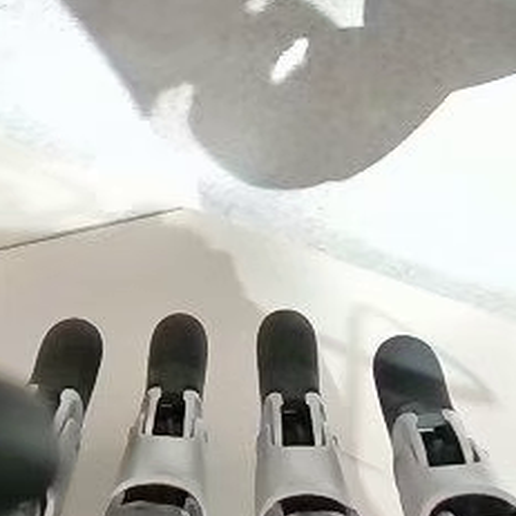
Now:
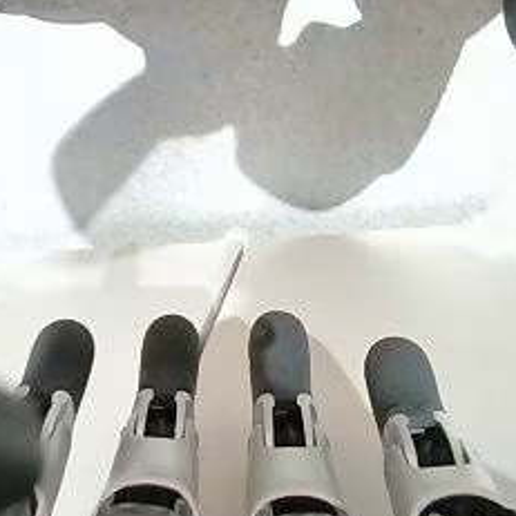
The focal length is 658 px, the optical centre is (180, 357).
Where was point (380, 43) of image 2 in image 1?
[397, 78]
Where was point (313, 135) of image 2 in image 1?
[301, 139]
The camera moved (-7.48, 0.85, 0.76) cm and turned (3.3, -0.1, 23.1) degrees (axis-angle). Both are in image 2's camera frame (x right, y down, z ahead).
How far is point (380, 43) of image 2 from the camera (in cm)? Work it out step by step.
Same point in image 1: (397, 78)
Lens distortion: small
Without the rotation = (397, 78) rotated by (-3.3, 0.1, -23.1) degrees = (276, 60)
Disparity in x = 276 - 380 = -104 px
Pixels from centre = 276 - 180 = 96 px
Depth = (focal length · move right - pixels from centre · move ahead) / disparity = (658 · (-7.48) - 96 · 0.76) / (-104) = (-4921.84 - 72.96) / (-104) = -4994.8 / (-104) = 48.0 cm
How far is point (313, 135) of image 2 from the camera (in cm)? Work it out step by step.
Same point in image 1: (301, 139)
Lens distortion: small
Without the rotation = (301, 139) rotated by (-3.3, 0.1, -23.1) degrees = (214, 150)
Disparity in x = 214 - 313 = -99 px
Pixels from centre = 214 - 180 = 34 px
Depth = (focal length · move right - pixels from centre · move ahead) / disparity = (658 · (-7.48) - 34 · 0.76) / (-99) = (-4921.84 - 25.84) / (-99) = -4947.68 / (-99) = 50.0 cm
